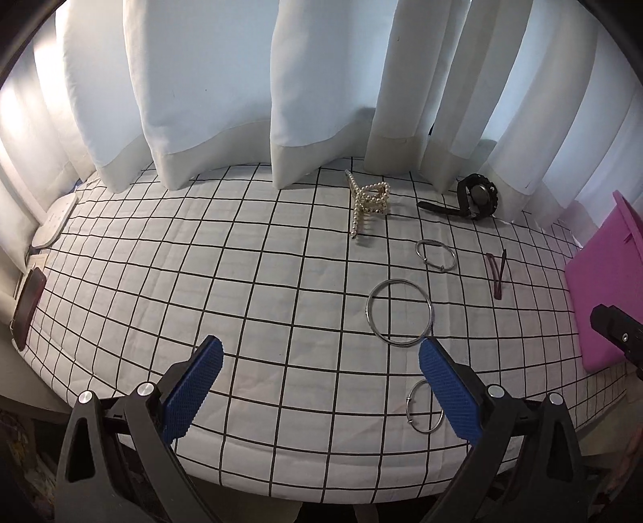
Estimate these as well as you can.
Prompt: Find the depth of the spot at pixel 218,210.
Response: ~29.6 centimeters

Prompt: Find the depth of the spot at pixel 420,136.
Response: ~29.1 centimeters

Prompt: Find the depth of the spot at pixel 320,404.
Response: ~19.3 centimeters

